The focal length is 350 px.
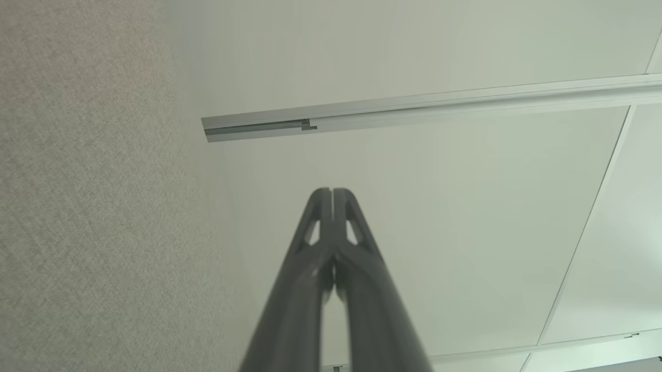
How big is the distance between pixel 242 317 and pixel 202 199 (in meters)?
0.21

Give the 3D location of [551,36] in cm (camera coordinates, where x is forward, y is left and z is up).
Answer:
(68.2, -45.3, 30.7)

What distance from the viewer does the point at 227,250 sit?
46.7 centimetres

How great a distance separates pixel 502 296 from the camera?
1.14 meters

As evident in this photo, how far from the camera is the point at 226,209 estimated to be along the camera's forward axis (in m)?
0.47

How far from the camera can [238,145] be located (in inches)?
31.59

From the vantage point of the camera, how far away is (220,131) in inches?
30.70

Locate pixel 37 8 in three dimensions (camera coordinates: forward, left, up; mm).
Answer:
(175, 154, 93)

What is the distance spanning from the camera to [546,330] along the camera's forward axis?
4.140 feet

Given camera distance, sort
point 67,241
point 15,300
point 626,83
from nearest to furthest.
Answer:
point 15,300, point 67,241, point 626,83

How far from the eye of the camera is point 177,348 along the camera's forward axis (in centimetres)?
29.5

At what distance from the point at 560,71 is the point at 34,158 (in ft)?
2.89

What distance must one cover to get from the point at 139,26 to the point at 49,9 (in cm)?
10.2

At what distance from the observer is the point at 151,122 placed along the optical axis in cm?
28.7

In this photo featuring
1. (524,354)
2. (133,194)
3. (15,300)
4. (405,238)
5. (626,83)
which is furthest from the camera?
(524,354)

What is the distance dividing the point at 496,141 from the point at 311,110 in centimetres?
44.3

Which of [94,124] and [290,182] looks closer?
[94,124]

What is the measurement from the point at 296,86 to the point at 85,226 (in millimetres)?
580

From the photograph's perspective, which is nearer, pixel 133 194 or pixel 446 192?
pixel 133 194

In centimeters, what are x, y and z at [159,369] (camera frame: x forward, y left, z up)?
(26.5, 12.9, -13.8)

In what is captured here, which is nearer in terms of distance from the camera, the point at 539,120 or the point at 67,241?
the point at 67,241

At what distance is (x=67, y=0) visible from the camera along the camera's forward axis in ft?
0.65

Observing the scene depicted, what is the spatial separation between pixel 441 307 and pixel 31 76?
121.9 cm
